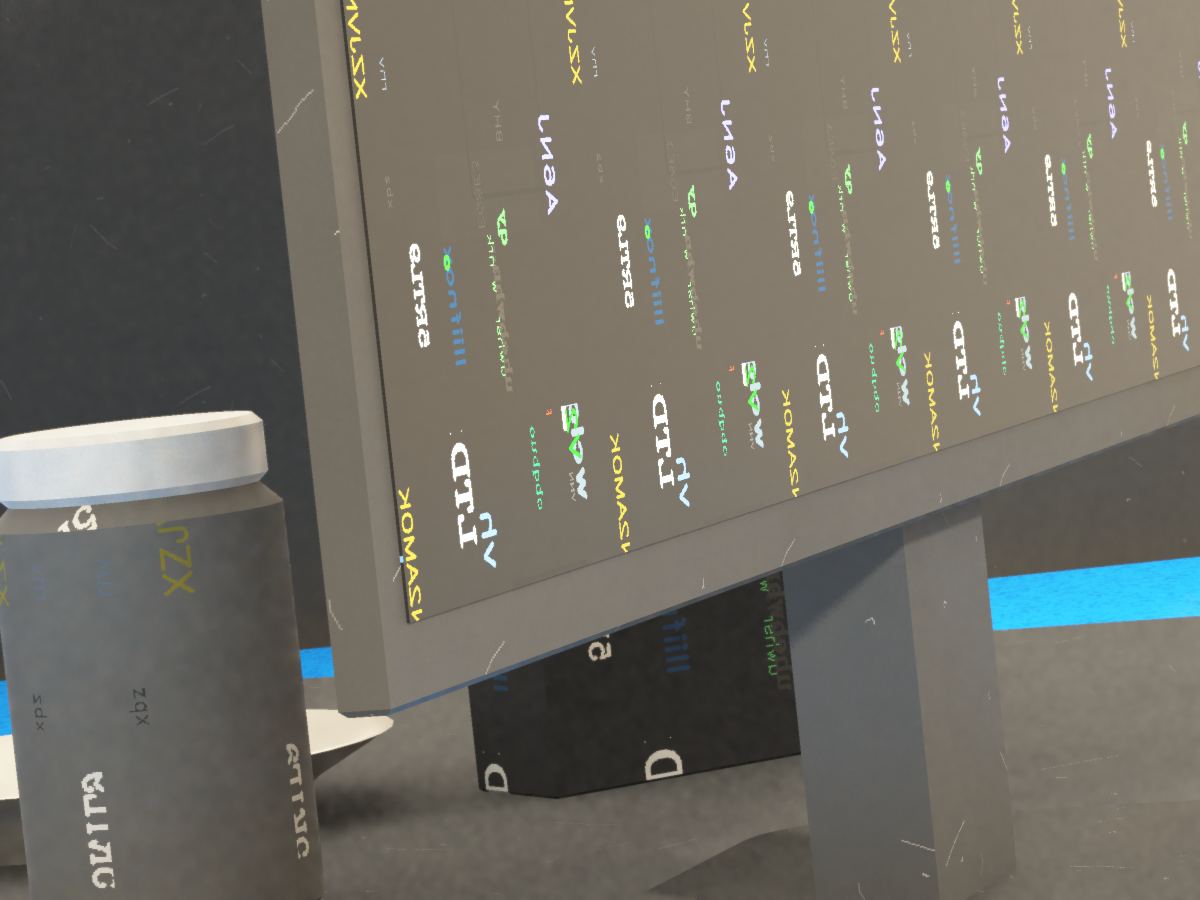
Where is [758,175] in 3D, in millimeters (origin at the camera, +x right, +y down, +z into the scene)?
(27, -47, 875)

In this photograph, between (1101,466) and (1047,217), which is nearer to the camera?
(1047,217)

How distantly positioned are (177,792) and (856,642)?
184 mm

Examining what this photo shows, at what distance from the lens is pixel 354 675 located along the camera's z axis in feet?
2.32

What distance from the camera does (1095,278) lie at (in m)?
1.08

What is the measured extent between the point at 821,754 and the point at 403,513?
0.28 meters

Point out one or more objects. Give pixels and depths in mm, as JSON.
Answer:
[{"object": "jar", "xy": [155, 664], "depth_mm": 1088}]

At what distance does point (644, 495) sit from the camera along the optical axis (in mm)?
808

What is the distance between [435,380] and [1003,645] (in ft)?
2.75

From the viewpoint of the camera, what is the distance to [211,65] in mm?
1845

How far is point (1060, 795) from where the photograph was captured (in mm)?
1200

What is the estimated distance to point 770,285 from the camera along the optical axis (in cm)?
87.6

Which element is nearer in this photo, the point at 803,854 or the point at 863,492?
the point at 863,492

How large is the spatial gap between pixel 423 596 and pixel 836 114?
227 millimetres

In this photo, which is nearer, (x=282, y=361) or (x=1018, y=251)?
(x=1018, y=251)

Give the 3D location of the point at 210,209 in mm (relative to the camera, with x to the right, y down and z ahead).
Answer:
(-142, -88, 1848)

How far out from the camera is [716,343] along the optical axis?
2.778 feet

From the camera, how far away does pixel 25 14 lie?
1.84m
